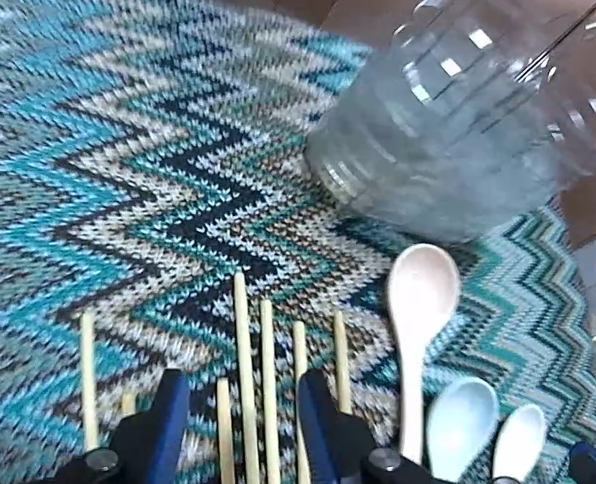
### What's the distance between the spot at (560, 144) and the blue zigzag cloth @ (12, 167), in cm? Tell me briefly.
Roughly 28.0cm in a straight line.

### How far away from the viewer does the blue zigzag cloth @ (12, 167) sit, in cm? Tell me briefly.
Maybe 16.9cm.

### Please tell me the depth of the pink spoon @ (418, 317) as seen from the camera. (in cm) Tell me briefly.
Close to 22.6cm.

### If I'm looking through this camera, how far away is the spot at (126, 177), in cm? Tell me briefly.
About 19.5cm.

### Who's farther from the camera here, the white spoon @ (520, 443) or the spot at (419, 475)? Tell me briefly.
Probably the white spoon @ (520, 443).

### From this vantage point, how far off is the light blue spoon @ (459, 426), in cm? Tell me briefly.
I'd estimate 20.6cm.

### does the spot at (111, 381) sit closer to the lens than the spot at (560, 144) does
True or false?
true

